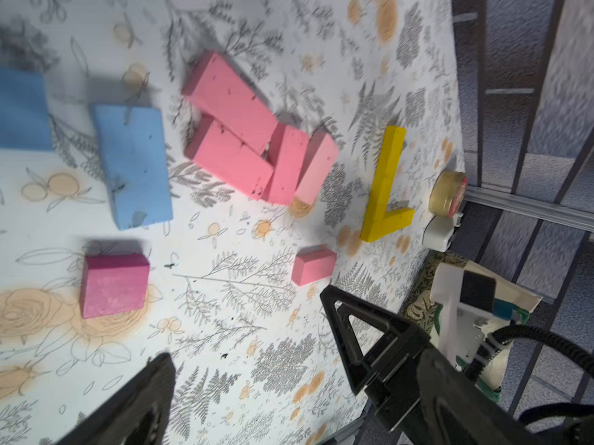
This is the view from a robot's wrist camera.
What is the fingertip distance to the yellow bricks?

11.4 inches

What's the lateral misalignment of the magenta cube relative to the jaws?

Left 4.0 inches

What is the remaining forward travel for the fingers to reach the magenta cube?

1.9 inches

